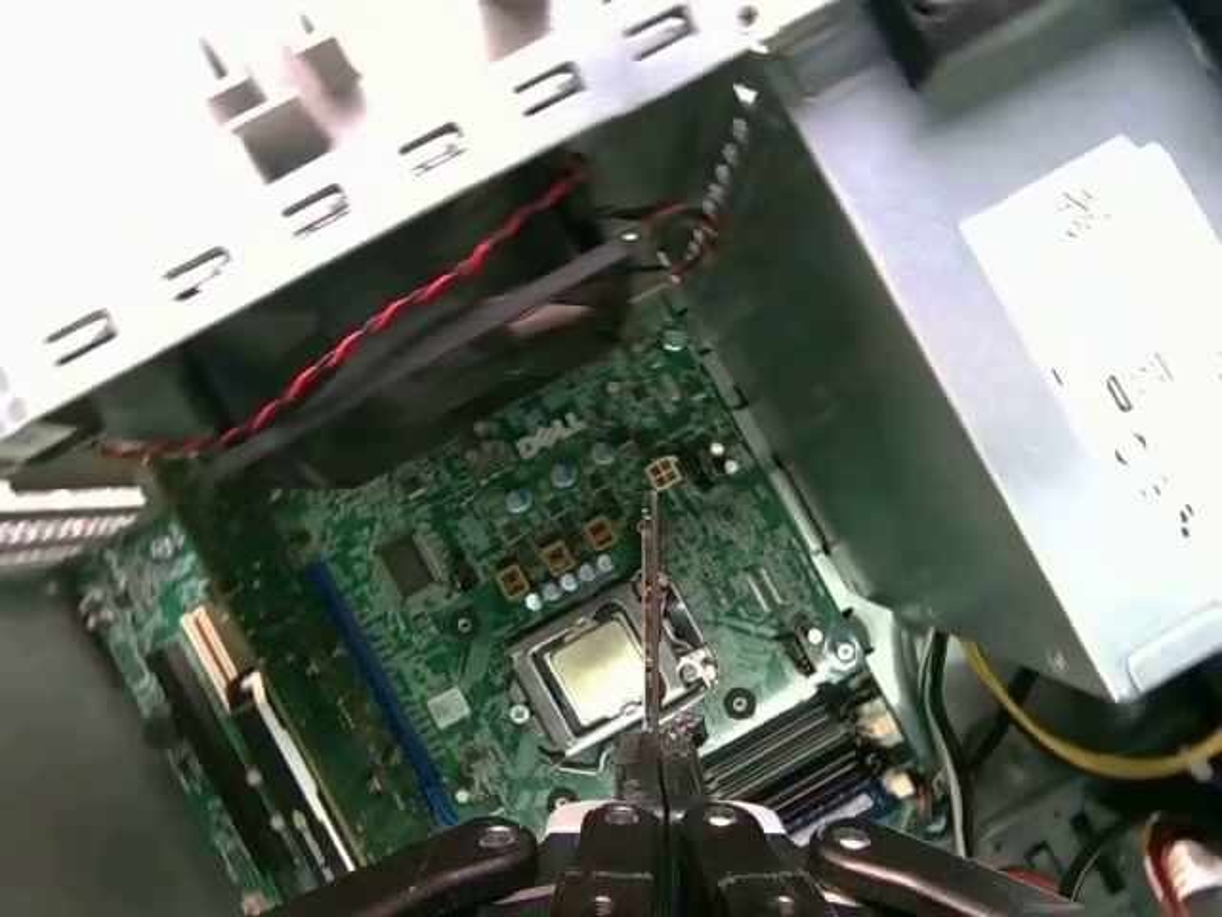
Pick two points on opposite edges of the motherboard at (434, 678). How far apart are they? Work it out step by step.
True size ≈ 24.8 cm
Opposite edges: (176, 769), (809, 549)
Size in the image = √((809 − 176)² + (769 − 549)²) = 670 px
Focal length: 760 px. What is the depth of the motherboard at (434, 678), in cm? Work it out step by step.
Depth = focal length × true size ÷ size in the image = 760 × 24.8 ÷ 670 = 28.1 cm
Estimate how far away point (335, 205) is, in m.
0.12
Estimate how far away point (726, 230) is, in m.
0.21
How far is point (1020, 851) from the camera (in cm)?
28.5
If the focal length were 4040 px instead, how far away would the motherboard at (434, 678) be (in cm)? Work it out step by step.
Depth = focal length × true size ÷ size in the image = 4040 × 24.8 ÷ 670 = 149.5 cm
